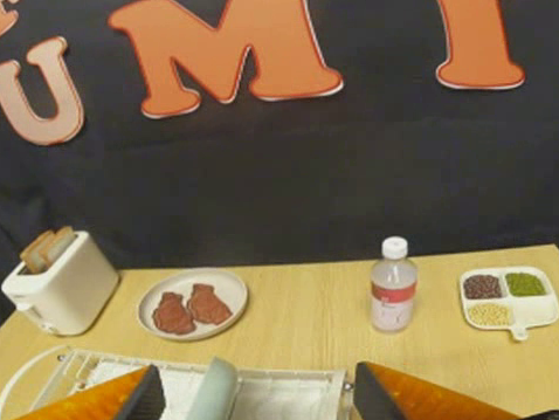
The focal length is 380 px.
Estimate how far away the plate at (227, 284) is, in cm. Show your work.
True size ≈ 20.3 cm
Edges: (138, 318), (247, 291)
Size in the image = √((247 - 138)² + (318 - 291)²) = 112 px
Depth = focal length · true size / size in the image = 380 · 20.3 / 112 = 68.9 cm
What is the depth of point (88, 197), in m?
0.843
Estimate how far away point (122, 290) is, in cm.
75.8
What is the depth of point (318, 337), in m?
0.556
